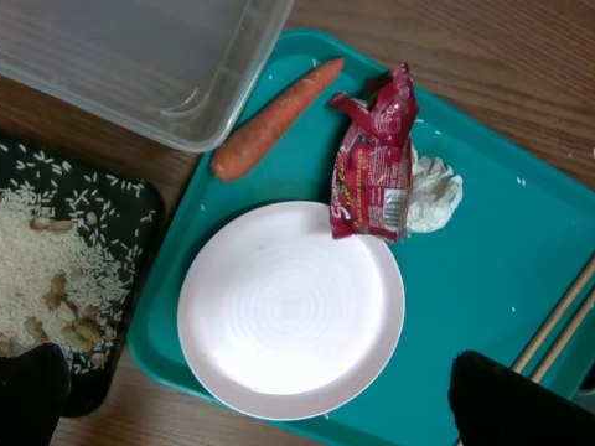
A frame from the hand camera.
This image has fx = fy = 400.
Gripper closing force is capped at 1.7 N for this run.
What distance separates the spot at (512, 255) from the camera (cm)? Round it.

about 39 centimeters

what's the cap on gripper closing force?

1.7 N

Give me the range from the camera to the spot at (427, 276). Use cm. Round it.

about 37 centimeters

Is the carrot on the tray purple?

No, the carrot is orange.

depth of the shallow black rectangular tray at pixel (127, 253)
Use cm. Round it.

about 31 centimeters

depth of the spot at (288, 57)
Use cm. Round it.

about 31 centimeters

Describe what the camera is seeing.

A teal tray on a wooden table holds a round white plate, a carrot, a red wrapper, a crumpled tissue and chopsticks, with a clear plastic container and a black tray of rice beside it.

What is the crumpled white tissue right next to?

It's next to the dark red snack wrapper, on the teal tray.

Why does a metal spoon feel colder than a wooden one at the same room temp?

Metal conducts heat away from your hand faster than wood does.

